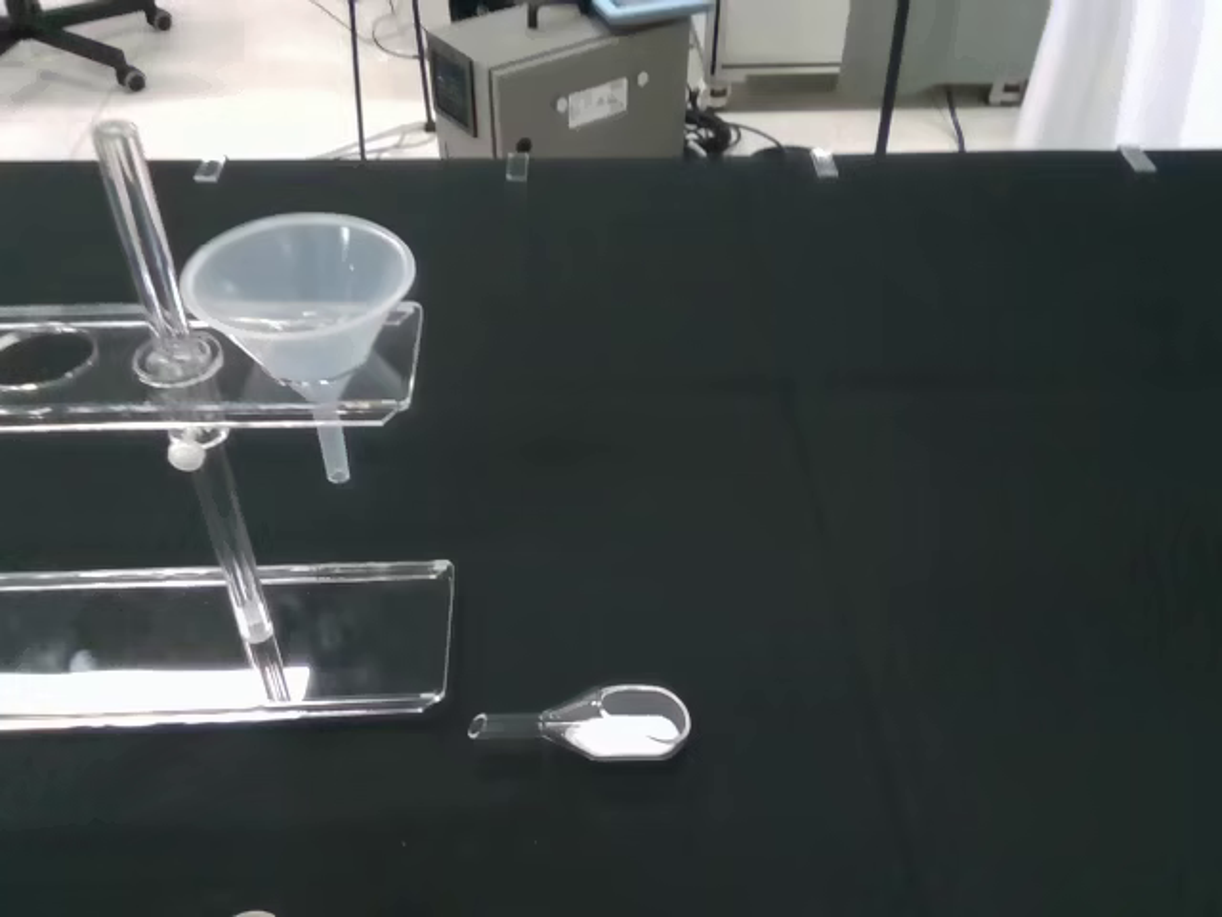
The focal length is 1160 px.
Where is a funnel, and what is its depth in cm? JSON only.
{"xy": [302, 287], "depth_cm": 50.2}
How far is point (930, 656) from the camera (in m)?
0.617
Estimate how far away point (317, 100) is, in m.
2.353
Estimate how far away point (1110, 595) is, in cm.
65.3
